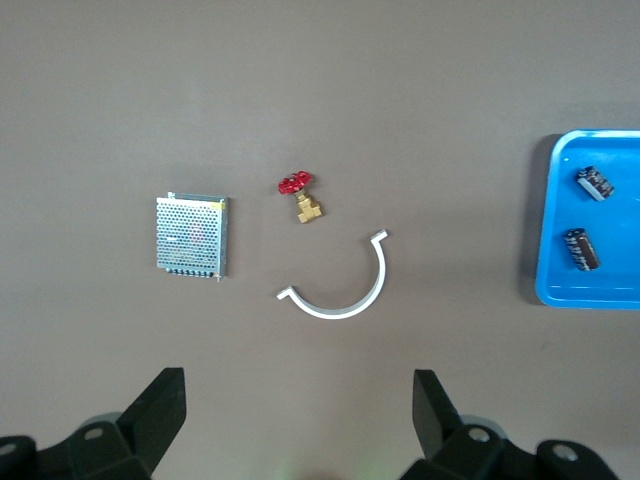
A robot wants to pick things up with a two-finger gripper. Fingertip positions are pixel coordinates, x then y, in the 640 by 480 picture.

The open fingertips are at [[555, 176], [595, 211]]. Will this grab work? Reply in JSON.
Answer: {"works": false, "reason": "slips"}

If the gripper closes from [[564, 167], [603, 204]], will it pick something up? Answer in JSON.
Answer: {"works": true}

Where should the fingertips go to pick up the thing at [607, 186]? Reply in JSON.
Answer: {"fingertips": [[571, 162], [602, 203]]}

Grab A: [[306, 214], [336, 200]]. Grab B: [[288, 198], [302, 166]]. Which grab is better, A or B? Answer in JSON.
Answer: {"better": "B", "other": "finger_hits_object"}

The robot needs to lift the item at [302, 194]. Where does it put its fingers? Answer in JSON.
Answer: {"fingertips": [[288, 171], [319, 220]]}

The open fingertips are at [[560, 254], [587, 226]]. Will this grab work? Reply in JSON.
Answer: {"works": true}

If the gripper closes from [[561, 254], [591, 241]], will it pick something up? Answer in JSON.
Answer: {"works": true}

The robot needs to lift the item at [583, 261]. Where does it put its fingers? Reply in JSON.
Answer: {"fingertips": [[552, 253], [598, 236]]}

